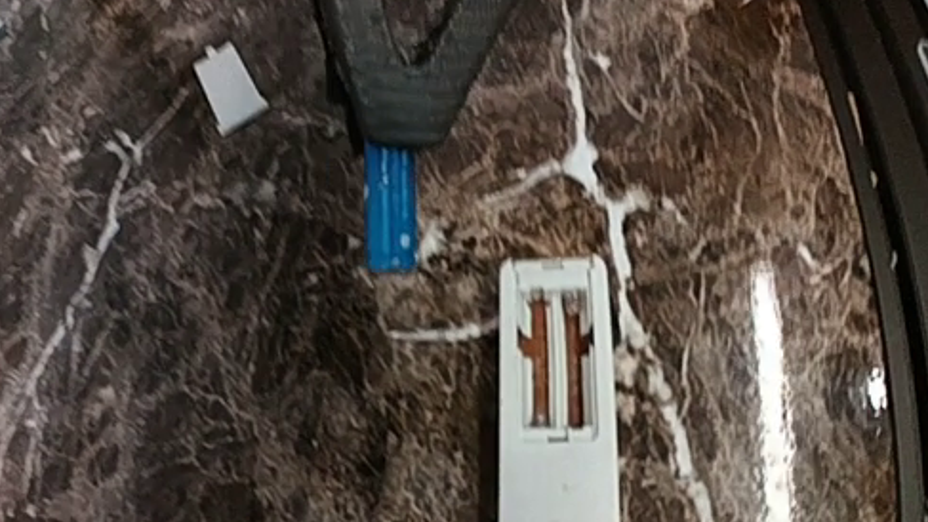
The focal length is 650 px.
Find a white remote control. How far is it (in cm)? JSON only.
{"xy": [559, 496], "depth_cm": 18.2}
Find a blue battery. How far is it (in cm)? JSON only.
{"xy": [391, 195], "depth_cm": 12.6}
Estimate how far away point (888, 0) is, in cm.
26.4
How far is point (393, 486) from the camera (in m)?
0.212
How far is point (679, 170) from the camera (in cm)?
24.3
